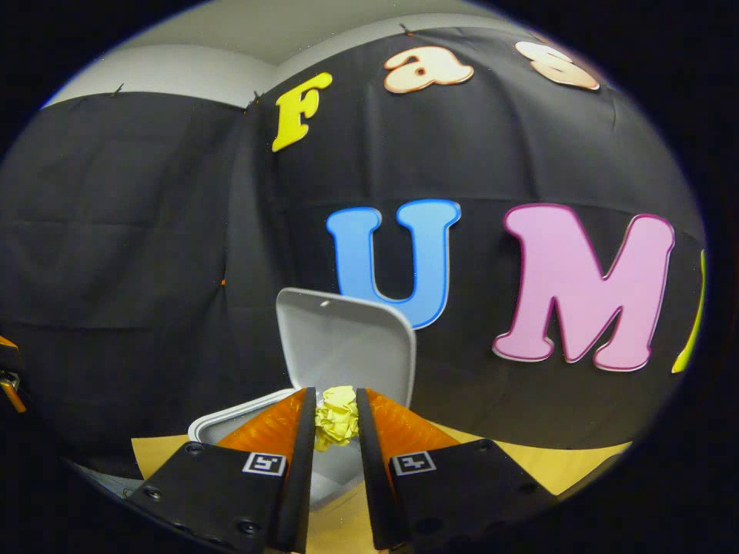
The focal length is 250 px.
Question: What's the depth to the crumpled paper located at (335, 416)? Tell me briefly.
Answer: 12.1 cm.

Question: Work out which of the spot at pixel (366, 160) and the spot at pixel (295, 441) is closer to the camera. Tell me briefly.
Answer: Going with the spot at pixel (295, 441).

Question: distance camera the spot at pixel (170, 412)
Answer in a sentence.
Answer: It's about 69.0 cm away.

